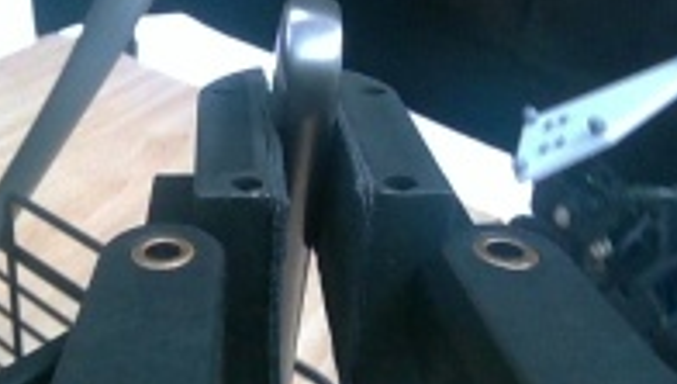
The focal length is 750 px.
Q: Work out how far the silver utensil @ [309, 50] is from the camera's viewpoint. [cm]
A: The distance between the lens and the silver utensil @ [309, 50] is 9.1 cm.
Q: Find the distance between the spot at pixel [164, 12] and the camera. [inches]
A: From the lens, the spot at pixel [164, 12] is about 63.5 in away.
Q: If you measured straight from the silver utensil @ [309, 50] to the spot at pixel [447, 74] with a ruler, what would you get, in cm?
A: The segment joining the silver utensil @ [309, 50] and the spot at pixel [447, 74] has a length of 125.3 cm.
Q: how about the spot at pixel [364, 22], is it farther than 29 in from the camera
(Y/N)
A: Y
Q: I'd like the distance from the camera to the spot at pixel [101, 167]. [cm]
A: The distance from the camera to the spot at pixel [101, 167] is 47.2 cm.
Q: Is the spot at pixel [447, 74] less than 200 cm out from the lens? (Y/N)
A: Y
